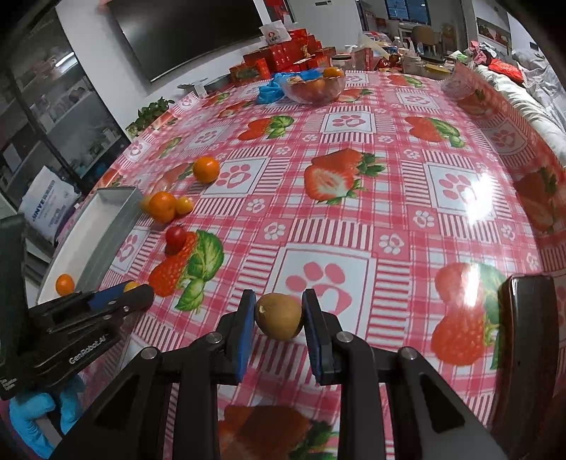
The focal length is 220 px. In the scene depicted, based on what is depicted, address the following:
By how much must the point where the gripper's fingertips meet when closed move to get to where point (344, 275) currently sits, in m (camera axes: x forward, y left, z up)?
(0.016, -0.045, 0.013)

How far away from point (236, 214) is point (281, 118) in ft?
0.70

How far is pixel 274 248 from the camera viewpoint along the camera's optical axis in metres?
0.18

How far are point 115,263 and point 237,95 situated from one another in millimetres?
506

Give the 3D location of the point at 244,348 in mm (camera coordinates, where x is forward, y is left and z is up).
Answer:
(80, 13, -43)

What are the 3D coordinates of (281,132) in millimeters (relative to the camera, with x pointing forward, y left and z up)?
(285, -6, 157)

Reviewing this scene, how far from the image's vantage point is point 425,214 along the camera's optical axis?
0.15 m

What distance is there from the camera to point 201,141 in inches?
13.88

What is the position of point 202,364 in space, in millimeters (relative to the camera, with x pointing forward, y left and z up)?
(64, 26, -43)

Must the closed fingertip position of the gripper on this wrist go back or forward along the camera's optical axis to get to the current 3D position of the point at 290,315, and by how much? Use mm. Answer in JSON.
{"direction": "back", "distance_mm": 28}

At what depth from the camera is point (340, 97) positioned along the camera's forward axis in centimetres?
31.9

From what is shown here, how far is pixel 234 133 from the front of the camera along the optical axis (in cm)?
32.7

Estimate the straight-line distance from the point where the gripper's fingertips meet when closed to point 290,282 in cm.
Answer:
2.8

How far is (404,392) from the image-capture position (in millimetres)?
49

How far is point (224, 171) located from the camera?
26.6cm

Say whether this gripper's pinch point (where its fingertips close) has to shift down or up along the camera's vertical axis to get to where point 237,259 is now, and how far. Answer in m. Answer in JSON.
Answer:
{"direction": "up", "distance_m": 0.021}

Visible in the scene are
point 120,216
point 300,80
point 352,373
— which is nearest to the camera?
point 352,373

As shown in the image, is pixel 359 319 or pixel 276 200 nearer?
pixel 359 319

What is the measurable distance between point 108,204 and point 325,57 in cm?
286.2

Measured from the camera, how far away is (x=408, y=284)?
0.420 ft

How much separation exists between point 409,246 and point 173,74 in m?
2.28

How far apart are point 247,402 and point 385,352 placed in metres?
0.10

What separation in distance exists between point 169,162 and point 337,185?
1.021 ft

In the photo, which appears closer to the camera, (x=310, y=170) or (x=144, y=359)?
(x=144, y=359)

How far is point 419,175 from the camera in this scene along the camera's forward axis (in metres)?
0.18

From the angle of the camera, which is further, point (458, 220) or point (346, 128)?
point (346, 128)

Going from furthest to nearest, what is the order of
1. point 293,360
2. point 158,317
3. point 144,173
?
point 144,173, point 158,317, point 293,360
